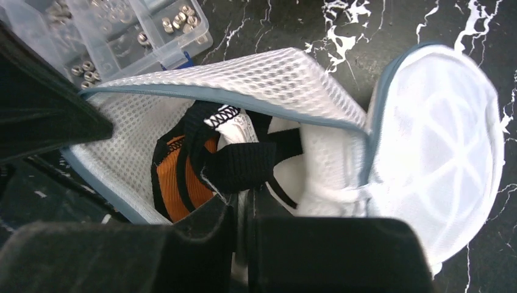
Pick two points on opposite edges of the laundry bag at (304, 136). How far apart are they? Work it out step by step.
Physical size ~ 30.8 cm
Endpoints: (87, 100), (501, 169)
Size in the image = sqrt((501 - 87)**2 + (169 - 100)**2) = 420 px
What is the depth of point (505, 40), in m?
0.230
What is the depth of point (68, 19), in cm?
26.4
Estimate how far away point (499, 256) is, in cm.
21.9
